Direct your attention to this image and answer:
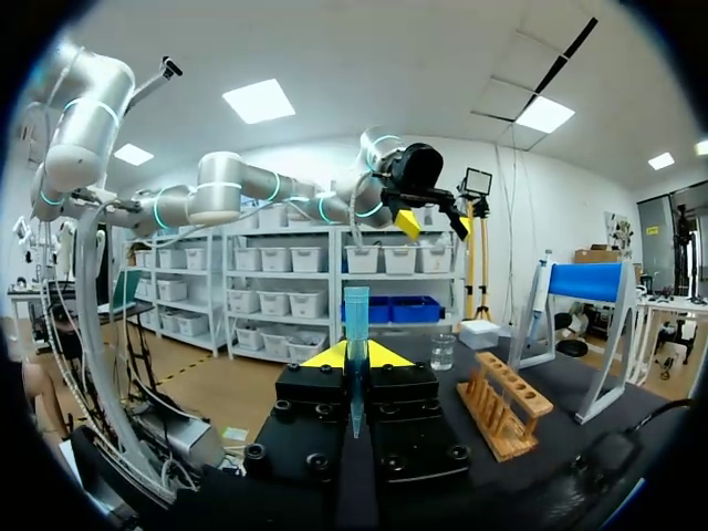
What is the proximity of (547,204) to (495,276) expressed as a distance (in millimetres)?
1389

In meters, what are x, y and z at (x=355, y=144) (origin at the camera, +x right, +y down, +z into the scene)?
(-0.036, -1.392, 2.628)

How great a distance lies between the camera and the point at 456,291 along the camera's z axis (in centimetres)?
233.5

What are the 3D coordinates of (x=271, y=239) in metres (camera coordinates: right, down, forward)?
(-1.011, -0.215, 2.583)

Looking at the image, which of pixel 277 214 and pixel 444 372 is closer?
pixel 444 372

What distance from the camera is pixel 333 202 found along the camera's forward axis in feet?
2.18

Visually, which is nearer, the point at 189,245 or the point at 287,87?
the point at 287,87

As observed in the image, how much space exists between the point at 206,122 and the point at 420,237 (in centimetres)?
279.5

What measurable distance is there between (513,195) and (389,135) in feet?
9.16

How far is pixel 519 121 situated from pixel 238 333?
12.812ft

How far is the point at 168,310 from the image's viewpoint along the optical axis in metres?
2.42

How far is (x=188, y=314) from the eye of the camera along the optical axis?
2389 mm

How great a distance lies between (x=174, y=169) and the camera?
289.4 centimetres

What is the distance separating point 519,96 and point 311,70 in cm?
197.6

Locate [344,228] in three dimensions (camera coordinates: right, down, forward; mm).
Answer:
(-123, -259, 2033)

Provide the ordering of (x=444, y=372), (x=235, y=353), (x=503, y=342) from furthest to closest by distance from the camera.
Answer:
(x=235, y=353) > (x=503, y=342) > (x=444, y=372)

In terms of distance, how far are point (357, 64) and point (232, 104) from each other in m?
1.30

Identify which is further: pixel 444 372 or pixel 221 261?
pixel 221 261

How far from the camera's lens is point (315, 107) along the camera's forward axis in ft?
6.71

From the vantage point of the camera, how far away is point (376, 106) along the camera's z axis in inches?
80.11

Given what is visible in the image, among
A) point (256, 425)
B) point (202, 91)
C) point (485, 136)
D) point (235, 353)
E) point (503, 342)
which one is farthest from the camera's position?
point (485, 136)

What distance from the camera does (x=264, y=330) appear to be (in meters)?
2.21

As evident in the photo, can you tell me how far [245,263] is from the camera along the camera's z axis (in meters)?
2.18
